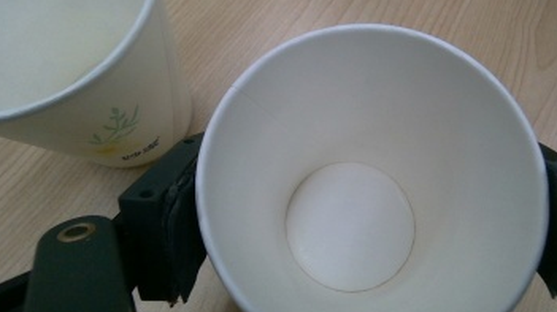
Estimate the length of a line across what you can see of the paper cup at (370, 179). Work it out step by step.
Real size ≈ 7.4 cm
Edge pixels: (197, 179), (545, 179)
Size in the image = 545 − 197 = 348 px
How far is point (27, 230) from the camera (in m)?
0.13
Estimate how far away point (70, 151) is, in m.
0.10
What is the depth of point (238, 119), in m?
0.08
